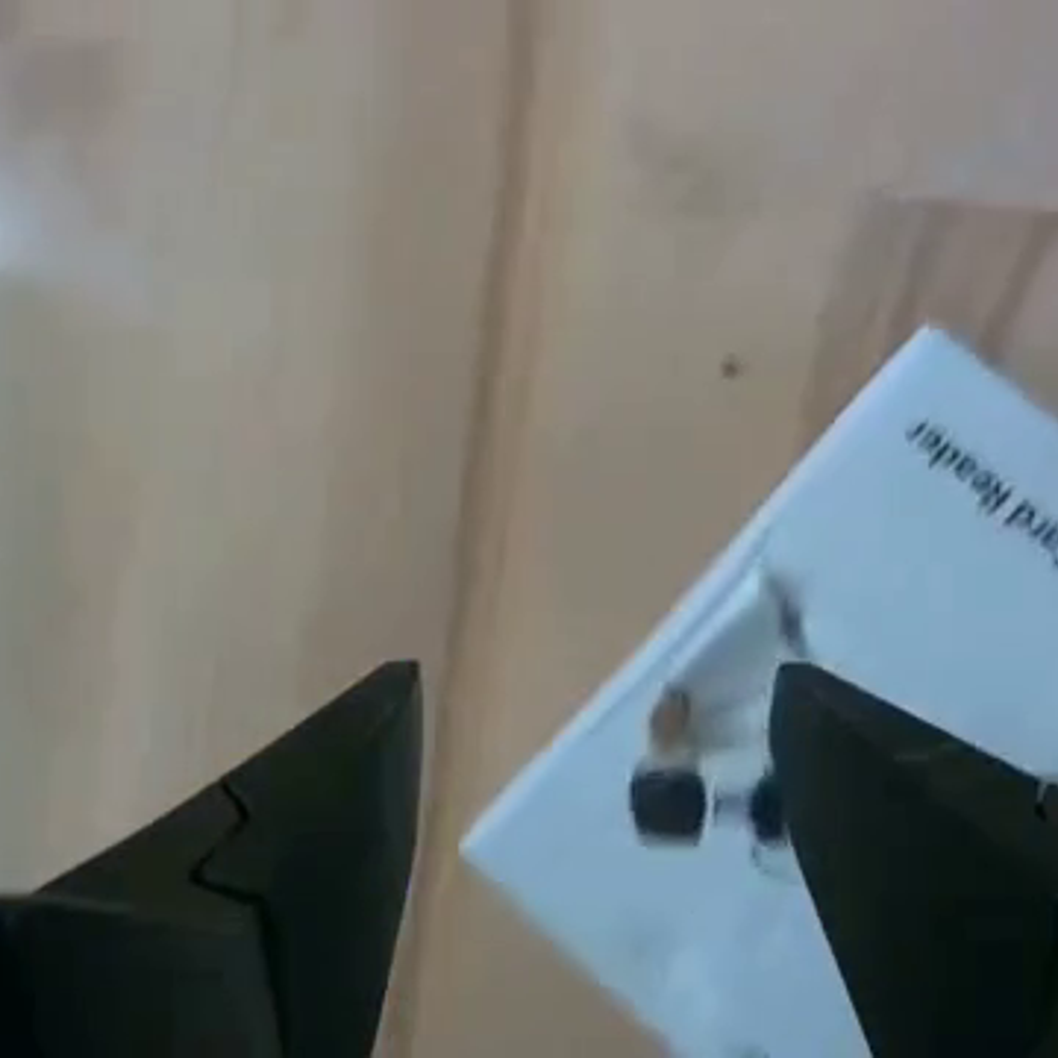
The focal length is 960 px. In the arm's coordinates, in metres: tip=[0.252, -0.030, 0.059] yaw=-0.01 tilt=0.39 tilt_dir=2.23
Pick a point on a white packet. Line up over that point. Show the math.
White packet: pixel (971, 603)
Going straight down, the gripper lands at: (655, 636)
Error right in the image ≈ 0.050 m
Error up in the image ≈ 0.006 m
Image right, in the arm's axes = (cos(yaw), sin(yaw)) = (cos(-0.01), sin(-0.01)) = (1.000, -0.010)
Image up, in the arm's axes = (-sin(yaw), cos(yaw)) = (0.010, 1.000)
Move = error right × image right + error up × image up = 0.050 × (1.000, -0.010) + 0.006 × (0.010, 1.000) = (0.050, 0.005) m
Goal = tip + move = (0.252, -0.030) + (0.050, 0.005) = (0.302, -0.025) m
Length of the move = √(0.050² + 0.005²) = 0.050 m
Already lined up (within 0.02 m)? 0.050 ≥ 0.02, so no
